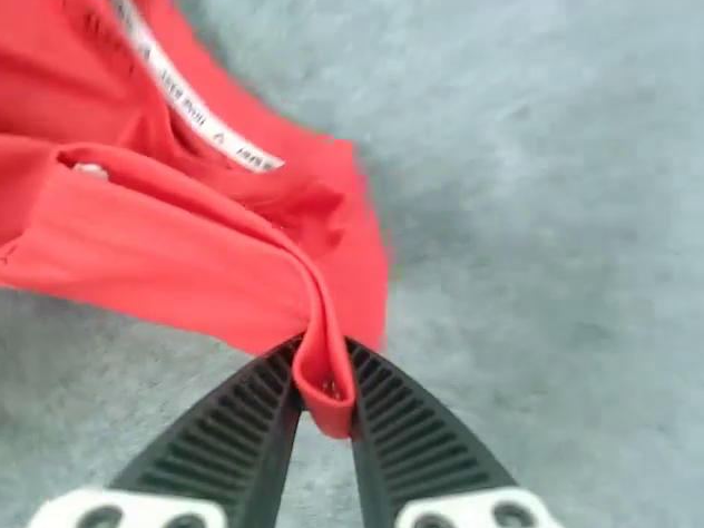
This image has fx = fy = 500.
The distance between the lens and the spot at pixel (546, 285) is 281 millimeters.
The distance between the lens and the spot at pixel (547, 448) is 291 millimeters.
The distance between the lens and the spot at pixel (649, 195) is 286 millimeters.
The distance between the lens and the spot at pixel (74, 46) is 213 millimeters.
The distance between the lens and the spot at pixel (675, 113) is 284 millimeters.
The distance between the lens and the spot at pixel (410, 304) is 270 millimeters.
